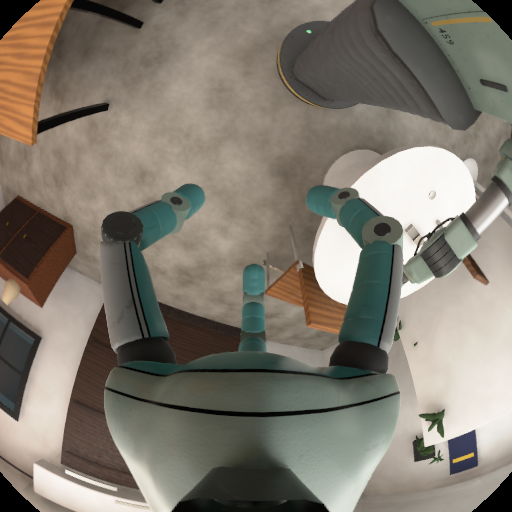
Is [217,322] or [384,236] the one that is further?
[217,322]

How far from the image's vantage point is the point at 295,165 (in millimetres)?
1319

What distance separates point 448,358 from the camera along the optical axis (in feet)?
3.19

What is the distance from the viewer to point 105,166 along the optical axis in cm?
123.6

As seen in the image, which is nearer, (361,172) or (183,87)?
(361,172)

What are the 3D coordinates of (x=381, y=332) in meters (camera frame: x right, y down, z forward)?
(0.035, 0.022, 0.047)

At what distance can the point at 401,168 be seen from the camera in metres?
0.59

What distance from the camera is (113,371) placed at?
3.6 cm

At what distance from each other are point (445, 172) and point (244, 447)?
3.516ft

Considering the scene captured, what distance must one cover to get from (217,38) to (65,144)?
1524 mm

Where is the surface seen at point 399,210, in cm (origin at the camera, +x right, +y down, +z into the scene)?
(63.2, -20.0, 71.7)

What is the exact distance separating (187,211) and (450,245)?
1.537 feet

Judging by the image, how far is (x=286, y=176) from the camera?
1.38 metres

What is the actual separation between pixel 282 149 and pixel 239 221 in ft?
2.25

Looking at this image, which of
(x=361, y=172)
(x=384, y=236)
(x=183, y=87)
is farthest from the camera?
(x=183, y=87)

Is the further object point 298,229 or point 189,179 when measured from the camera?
point 298,229

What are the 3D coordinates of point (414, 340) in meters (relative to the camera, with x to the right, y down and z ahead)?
(1.477, 0.788, 1.356)

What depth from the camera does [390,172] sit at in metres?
0.61

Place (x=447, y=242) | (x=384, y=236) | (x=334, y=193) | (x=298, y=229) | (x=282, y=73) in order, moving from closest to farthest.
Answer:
1. (x=384, y=236)
2. (x=334, y=193)
3. (x=447, y=242)
4. (x=282, y=73)
5. (x=298, y=229)

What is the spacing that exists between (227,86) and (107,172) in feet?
3.87

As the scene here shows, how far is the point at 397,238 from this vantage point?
0.204ft

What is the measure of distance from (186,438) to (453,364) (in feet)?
6.70

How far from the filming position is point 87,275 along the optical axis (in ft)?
7.30
